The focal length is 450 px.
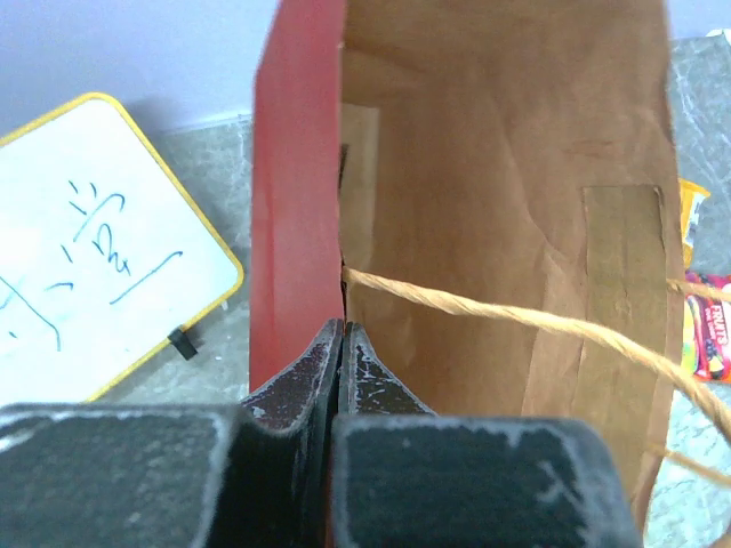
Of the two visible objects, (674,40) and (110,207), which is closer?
(110,207)

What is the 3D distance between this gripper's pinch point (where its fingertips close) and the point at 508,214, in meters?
0.156

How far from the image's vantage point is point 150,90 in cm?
47.1

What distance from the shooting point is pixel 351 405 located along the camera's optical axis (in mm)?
79

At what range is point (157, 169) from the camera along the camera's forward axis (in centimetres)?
40.2

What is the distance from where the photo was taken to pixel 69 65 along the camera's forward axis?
0.415m

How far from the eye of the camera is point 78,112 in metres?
0.365

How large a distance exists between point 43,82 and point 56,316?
228 mm

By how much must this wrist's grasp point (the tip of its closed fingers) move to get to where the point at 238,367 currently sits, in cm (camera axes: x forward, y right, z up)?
(30.0, -12.8, -7.2)

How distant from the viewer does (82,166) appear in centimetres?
37.3

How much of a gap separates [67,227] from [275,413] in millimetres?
386

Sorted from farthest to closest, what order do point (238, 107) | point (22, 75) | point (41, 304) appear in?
point (238, 107) → point (22, 75) → point (41, 304)

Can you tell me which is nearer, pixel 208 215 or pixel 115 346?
pixel 115 346

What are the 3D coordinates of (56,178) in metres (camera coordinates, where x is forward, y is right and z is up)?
(0.365, -0.254, 0.081)

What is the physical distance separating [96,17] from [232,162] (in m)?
0.182

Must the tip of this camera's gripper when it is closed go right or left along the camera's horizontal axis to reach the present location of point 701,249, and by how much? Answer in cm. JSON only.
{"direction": "right", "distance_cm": 43.0}

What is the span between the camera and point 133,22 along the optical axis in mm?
395

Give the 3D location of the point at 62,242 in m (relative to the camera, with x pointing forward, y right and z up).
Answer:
(0.374, -0.255, 0.029)

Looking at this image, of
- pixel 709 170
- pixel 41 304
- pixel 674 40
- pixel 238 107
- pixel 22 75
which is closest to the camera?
pixel 41 304

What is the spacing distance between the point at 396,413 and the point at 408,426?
0.142 feet

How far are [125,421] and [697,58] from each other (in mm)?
892

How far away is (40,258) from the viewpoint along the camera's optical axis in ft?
1.206

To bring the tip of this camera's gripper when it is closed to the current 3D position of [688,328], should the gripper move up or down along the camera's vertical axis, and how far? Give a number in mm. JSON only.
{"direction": "down", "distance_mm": 39}

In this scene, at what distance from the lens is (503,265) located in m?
0.266

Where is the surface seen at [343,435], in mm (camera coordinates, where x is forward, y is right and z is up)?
(33, -2, -12)

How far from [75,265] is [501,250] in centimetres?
34.9
